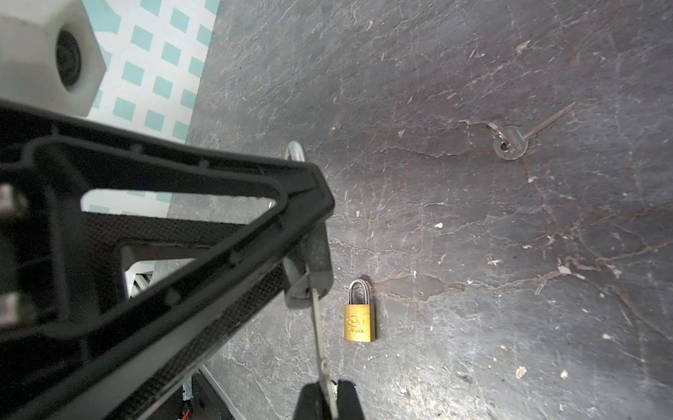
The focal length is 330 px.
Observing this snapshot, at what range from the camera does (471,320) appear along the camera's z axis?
7.57 inches

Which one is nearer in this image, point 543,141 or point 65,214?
point 65,214

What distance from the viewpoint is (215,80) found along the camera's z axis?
0.53m

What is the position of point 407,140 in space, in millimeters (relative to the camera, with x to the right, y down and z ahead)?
(53, -49, 249)

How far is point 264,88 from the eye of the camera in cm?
41.4

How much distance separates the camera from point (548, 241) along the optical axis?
0.17 meters

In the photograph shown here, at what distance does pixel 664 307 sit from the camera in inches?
5.56

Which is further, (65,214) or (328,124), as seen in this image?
(328,124)

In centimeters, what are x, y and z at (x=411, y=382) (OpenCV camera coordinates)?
(4.8, 10.5, 21.0)

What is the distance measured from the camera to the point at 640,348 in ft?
0.47

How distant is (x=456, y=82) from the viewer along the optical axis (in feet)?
0.75

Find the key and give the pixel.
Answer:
[318, 330]

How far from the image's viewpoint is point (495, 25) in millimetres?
218

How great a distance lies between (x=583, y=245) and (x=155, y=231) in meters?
0.19

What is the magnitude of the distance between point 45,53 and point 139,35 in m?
0.59

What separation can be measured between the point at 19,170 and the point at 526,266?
20.5 centimetres

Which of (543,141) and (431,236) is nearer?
(543,141)

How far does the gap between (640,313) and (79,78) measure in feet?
0.81
